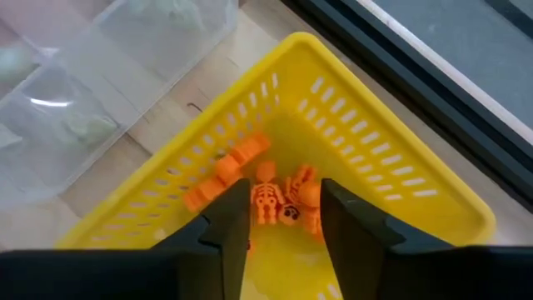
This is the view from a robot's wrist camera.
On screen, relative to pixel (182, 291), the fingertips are higher.
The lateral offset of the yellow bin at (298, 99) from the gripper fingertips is 0.8 cm right.
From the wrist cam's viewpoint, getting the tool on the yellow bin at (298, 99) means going up.
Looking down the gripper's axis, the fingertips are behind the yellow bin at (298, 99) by 5.6 cm.
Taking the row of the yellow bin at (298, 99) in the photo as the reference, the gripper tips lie below it.
